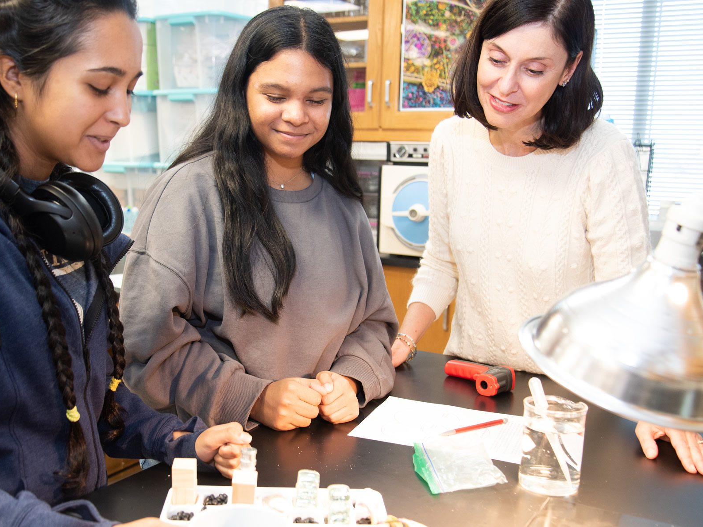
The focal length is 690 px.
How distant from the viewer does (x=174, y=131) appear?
119 inches

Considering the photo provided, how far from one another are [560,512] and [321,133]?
746 millimetres

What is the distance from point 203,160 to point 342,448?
58 cm

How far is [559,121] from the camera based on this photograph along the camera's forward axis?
4.97ft

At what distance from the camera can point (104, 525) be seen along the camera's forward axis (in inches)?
28.3

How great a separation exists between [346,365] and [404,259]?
5.41 ft

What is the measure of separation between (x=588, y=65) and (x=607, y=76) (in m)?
1.79

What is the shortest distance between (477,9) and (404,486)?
7.83 ft

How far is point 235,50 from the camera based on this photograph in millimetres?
1271

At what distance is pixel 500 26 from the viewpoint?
1.41m

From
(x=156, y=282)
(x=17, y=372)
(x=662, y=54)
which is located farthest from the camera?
(x=662, y=54)

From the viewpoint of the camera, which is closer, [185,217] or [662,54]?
[185,217]

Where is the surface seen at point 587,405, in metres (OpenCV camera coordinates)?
(0.41, 0.25, 1.25)

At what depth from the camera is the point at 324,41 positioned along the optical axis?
1.25 metres

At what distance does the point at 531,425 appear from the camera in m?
0.99

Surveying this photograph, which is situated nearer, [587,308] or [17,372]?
[587,308]

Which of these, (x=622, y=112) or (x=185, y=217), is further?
(x=622, y=112)

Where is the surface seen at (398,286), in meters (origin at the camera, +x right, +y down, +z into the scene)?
(0.19, 0.10, 2.94)

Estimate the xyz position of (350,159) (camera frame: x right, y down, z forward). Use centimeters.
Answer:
(0, -22, 143)

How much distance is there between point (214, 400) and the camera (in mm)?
1126

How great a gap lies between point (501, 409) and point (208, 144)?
735 mm

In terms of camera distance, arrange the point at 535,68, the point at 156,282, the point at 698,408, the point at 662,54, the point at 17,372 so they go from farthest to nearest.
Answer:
the point at 662,54
the point at 535,68
the point at 156,282
the point at 17,372
the point at 698,408

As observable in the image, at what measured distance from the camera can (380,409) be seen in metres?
1.24
